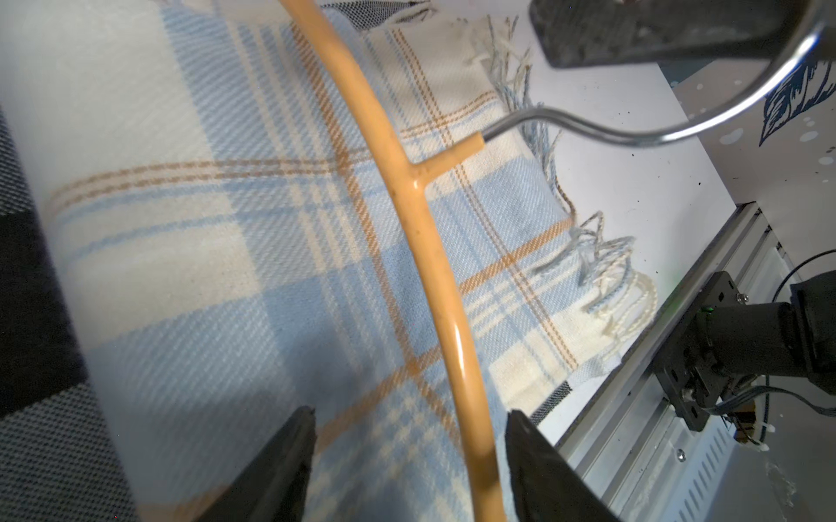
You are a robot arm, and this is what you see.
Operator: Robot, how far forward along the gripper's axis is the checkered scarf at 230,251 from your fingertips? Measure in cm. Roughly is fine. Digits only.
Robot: 3
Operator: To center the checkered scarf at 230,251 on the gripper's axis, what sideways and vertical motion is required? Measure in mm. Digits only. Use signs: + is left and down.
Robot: [65, -42]
